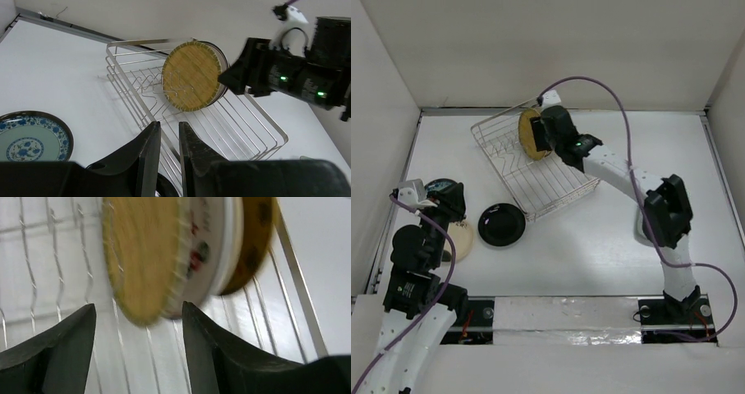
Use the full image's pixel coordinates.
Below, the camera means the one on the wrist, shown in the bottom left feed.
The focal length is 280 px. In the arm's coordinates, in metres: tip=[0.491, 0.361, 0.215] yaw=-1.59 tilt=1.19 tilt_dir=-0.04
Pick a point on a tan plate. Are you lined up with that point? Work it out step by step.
Tan plate: pixel (140, 244)
Going straight down, the gripper lands at: (139, 338)
Error right in the image ≈ 0.001 m
Error up in the image ≈ 0.066 m
Image right, in the arm's axes = (cos(yaw), sin(yaw)) = (cos(-1.59), sin(-1.59)) = (-0.019, -1.000)
Image up, in the arm's axes = (-sin(yaw), cos(yaw)) = (1.000, -0.019)
Move = error right × image right + error up × image up = 0.001 × (-0.019, -1.000) + 0.066 × (1.000, -0.019) = (0.066, -0.002) m
Target = tip + move = (0.491, 0.361) + (0.066, -0.002) = (0.557, 0.359) m
Distance to move = √(0.066² + (-0.002)²) = 0.066 m
Lined up (within 0.02 m)? 0.066 ≥ 0.02, so no
